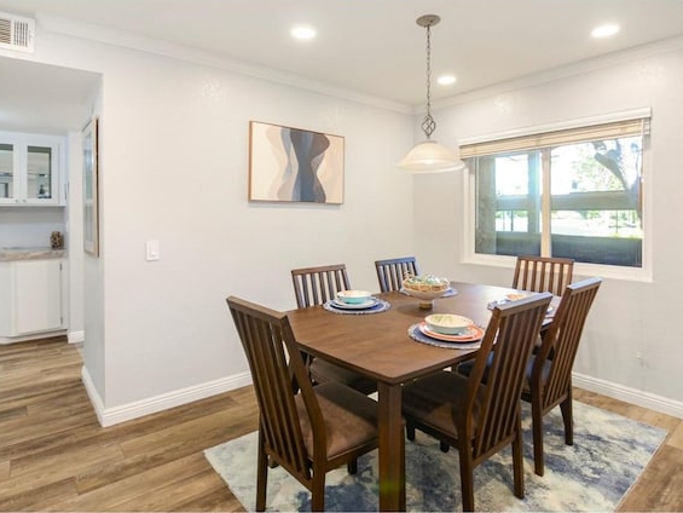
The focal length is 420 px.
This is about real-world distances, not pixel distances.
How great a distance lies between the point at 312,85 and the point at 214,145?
1047mm

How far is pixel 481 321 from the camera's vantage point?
2.16 meters

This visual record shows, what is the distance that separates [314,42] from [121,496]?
278 centimetres

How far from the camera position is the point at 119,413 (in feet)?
8.78

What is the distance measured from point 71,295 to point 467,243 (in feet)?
13.4

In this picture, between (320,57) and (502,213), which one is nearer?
(320,57)

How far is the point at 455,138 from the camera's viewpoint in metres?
4.03

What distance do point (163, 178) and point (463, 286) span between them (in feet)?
7.34

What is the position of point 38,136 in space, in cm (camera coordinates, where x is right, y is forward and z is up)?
(-325, 449, 129)

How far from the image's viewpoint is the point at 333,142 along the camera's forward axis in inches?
145

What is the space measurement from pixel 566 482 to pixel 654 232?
180 centimetres

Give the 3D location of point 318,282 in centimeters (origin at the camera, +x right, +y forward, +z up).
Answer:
(-15, 281, -17)

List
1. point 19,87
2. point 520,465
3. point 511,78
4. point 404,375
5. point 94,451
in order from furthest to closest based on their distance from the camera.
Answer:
point 511,78, point 19,87, point 94,451, point 520,465, point 404,375

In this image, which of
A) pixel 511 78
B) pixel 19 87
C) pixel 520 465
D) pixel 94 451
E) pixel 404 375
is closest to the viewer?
pixel 404 375

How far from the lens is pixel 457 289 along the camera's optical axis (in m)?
3.00

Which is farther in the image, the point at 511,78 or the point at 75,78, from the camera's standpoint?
the point at 511,78

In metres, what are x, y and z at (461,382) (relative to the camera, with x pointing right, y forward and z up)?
(0.58, 2.06, -0.62)

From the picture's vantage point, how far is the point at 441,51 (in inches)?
115

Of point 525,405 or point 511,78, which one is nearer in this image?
point 525,405

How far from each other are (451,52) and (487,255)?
1.84 metres

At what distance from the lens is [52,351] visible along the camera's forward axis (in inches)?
163

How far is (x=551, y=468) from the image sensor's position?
218 centimetres

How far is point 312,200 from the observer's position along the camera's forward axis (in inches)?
140
